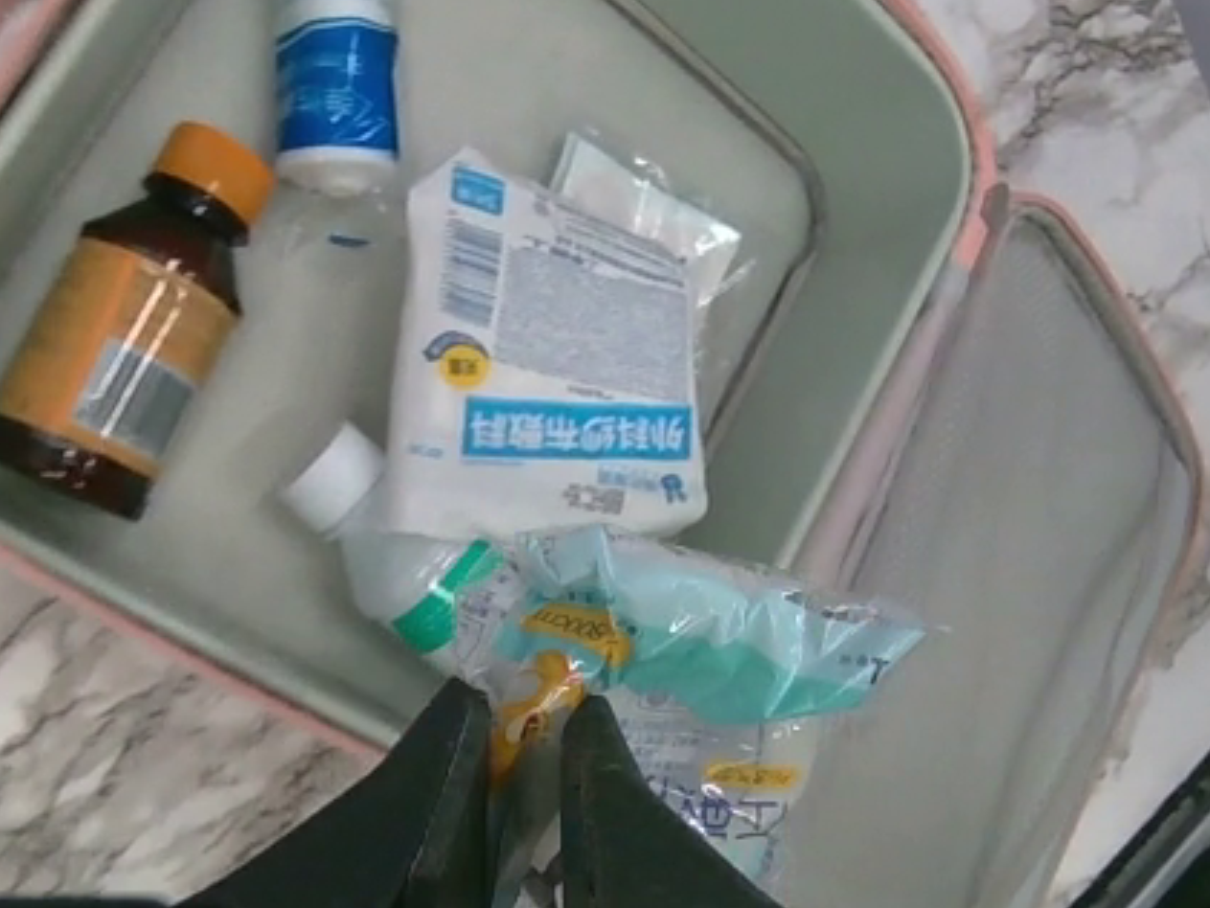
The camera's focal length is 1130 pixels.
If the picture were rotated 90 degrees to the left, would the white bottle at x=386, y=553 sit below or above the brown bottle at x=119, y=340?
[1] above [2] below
[1] above

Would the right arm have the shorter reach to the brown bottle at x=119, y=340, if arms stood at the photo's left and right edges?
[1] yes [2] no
[2] no

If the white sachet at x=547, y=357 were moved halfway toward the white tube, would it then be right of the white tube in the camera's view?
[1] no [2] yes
[2] yes

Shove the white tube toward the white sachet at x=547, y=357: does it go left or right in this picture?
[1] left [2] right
[2] right

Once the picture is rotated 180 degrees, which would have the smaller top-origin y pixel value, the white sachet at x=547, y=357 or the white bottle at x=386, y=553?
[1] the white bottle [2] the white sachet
[1] the white bottle

